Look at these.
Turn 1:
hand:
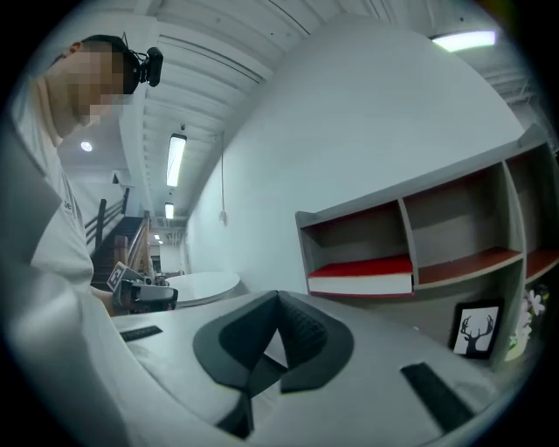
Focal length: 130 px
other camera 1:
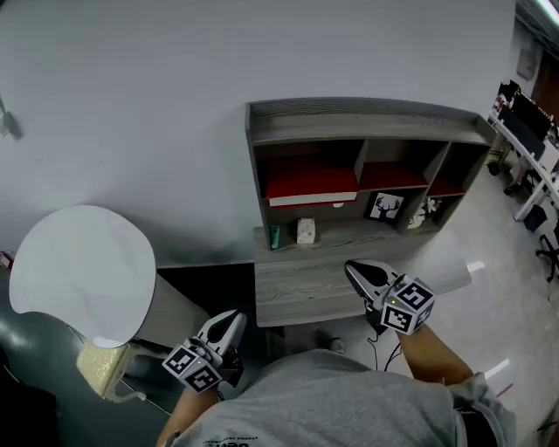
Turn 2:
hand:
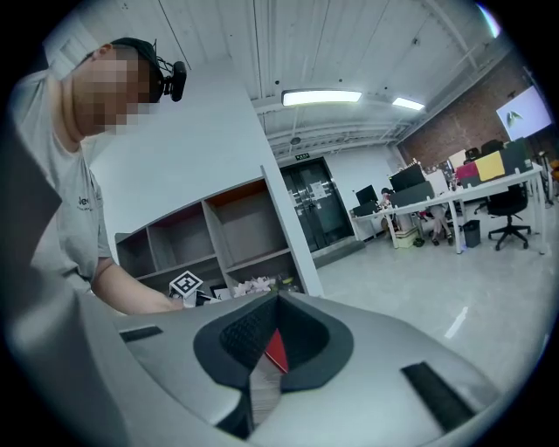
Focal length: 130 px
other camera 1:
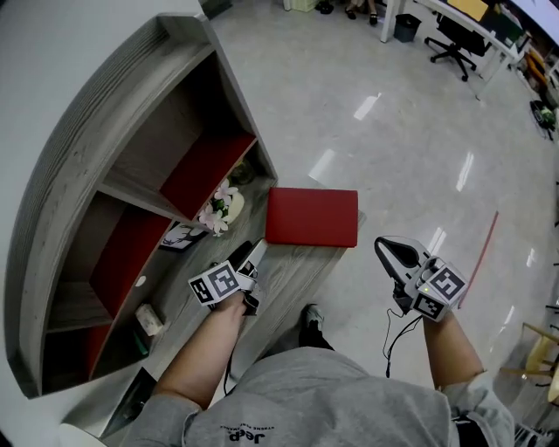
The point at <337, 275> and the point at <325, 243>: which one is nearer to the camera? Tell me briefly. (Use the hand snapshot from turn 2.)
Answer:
The point at <337, 275>, by the look of it.
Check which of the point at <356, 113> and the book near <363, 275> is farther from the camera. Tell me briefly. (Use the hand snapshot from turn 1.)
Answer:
The point at <356, 113> is further.
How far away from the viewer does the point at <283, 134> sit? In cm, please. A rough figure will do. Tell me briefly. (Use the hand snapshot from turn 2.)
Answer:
Its depth is about 227 cm.
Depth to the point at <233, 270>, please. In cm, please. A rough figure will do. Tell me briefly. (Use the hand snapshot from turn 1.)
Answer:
Roughly 116 cm from the viewpoint.
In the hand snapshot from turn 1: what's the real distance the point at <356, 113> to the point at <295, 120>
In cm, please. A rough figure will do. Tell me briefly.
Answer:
They're about 36 cm apart.
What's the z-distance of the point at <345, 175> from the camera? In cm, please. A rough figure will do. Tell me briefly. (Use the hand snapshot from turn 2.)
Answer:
I'd say 334 cm.
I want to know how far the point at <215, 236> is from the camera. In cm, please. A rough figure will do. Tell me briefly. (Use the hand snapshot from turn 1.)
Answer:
The depth is 152 cm.
